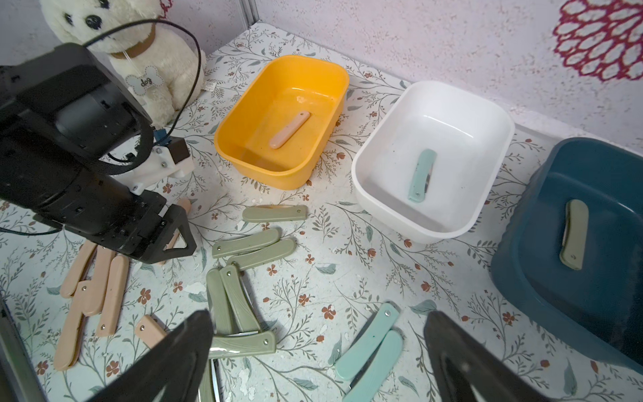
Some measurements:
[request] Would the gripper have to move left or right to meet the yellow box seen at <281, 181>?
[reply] left
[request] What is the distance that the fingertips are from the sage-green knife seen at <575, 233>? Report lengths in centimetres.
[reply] roughly 39.9 cm
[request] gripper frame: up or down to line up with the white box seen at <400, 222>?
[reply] down
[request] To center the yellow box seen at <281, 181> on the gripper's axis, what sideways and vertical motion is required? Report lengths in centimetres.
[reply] 5.6 cm to the left; 4.0 cm down
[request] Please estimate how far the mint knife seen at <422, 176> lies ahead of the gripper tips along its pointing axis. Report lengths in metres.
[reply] roughly 0.279 m
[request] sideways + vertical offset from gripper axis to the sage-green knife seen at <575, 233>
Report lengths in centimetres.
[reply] 34.1 cm to the right; 8.7 cm down
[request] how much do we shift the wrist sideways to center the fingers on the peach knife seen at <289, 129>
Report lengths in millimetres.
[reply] 57 mm to the left
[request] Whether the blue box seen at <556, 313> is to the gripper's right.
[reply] yes
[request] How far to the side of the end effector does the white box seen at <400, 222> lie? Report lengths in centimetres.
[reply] 9.9 cm to the right
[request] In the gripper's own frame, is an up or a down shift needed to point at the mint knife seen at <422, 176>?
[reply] down
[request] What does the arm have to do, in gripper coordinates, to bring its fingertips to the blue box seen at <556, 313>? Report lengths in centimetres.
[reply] 22.7 cm to the right; 10.1 cm down; 8.5 cm forward
